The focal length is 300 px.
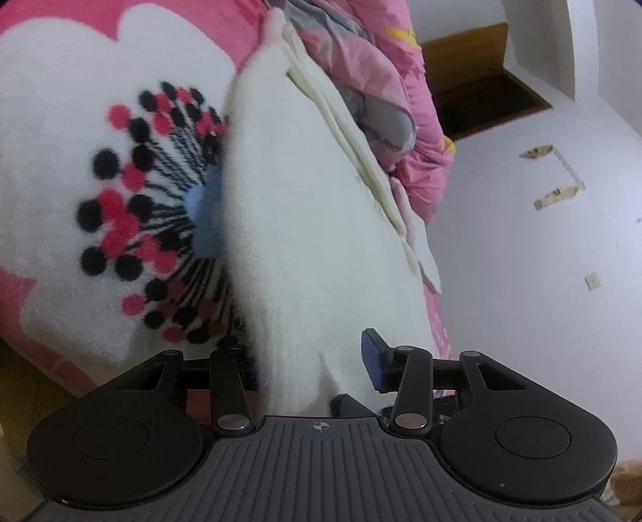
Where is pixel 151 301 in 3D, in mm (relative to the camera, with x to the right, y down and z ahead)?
(-68, 14, 106)

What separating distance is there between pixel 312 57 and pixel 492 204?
1.676 m

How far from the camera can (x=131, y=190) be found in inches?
3.47

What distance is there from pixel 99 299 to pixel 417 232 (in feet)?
2.611

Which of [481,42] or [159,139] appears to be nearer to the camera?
[159,139]

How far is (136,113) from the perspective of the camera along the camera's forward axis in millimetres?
87

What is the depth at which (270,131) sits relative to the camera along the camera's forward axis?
0.171 m

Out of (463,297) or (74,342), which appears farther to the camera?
(463,297)

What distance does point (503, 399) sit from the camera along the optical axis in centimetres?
6.3

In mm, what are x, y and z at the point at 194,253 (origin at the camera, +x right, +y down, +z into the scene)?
(-52, -5, 115)

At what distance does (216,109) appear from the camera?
0.137 m

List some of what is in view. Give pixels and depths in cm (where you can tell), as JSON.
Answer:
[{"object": "white fleece garment", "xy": [304, 224]}, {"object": "white wall", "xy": [541, 281], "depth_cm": 136.8}]

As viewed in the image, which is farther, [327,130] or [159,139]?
[327,130]

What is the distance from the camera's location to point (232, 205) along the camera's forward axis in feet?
0.394

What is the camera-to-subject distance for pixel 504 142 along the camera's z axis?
6.112 ft

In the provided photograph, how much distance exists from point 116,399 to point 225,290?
3.09 inches

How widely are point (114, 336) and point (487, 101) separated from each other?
3.065 metres

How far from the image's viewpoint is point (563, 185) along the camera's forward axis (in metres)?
1.472
